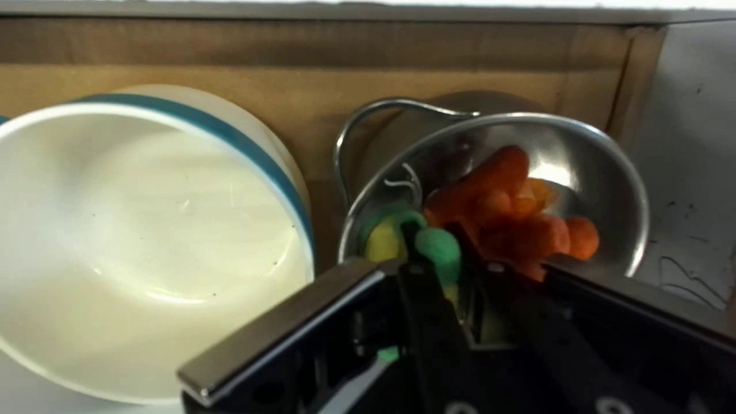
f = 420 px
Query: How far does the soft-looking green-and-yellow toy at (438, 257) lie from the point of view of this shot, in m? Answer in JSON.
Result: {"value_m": 0.138}
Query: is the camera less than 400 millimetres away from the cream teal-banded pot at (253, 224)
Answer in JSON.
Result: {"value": true}
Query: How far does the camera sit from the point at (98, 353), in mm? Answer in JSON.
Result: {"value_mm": 173}
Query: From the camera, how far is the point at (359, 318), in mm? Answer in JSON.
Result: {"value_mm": 116}
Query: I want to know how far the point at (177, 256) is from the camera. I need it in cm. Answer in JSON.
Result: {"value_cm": 21.1}
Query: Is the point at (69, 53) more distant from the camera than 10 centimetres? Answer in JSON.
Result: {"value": true}
